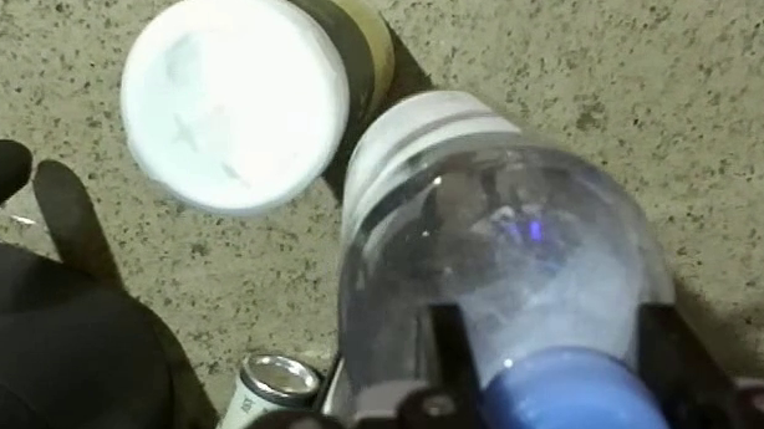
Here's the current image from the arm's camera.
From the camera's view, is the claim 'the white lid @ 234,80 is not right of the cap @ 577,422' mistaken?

No.

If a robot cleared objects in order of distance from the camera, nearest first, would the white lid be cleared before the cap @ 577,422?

No.

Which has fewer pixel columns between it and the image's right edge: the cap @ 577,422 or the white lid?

The cap.

